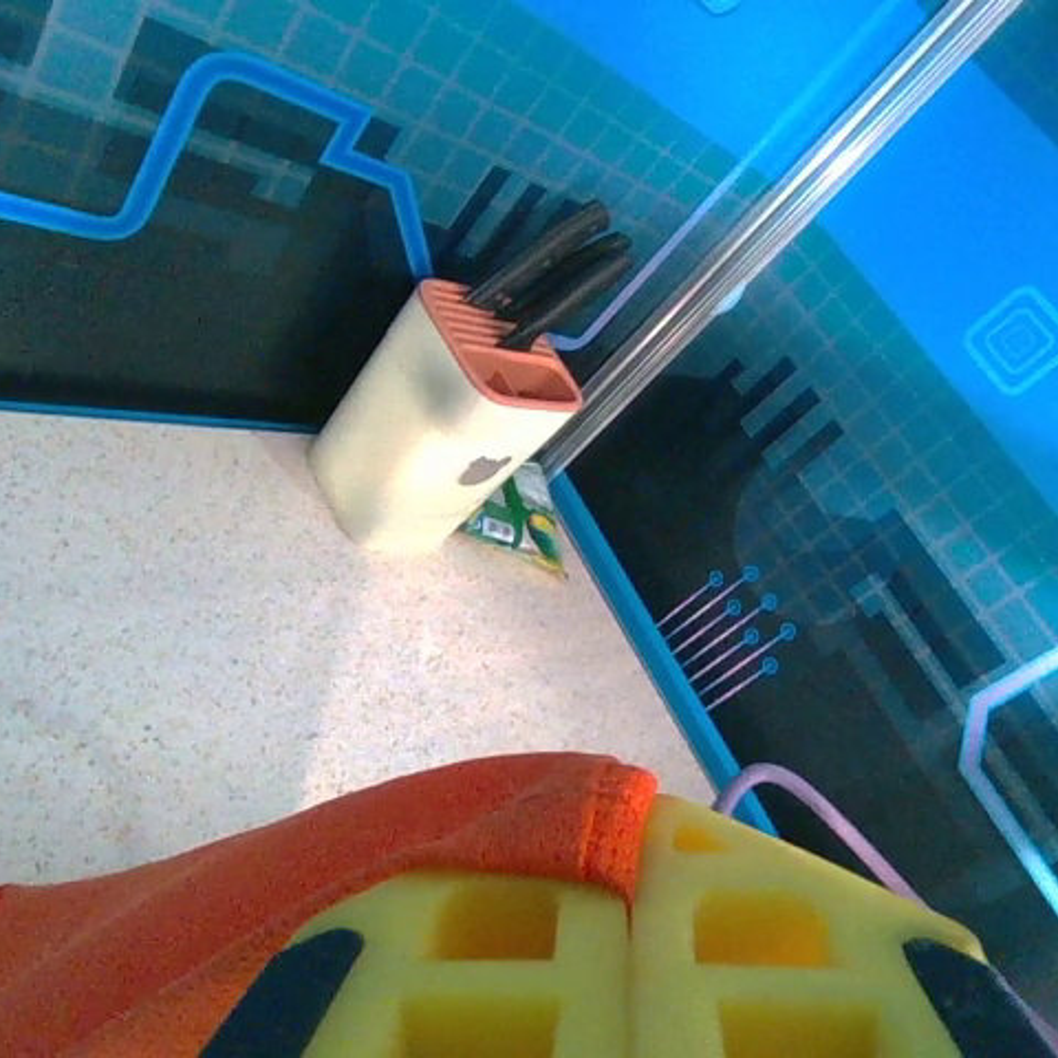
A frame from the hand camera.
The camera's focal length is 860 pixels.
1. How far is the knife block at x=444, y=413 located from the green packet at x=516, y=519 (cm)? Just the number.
23.8
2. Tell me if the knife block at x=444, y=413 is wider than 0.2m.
Nope.
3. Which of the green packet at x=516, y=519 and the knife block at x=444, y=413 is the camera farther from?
green packet
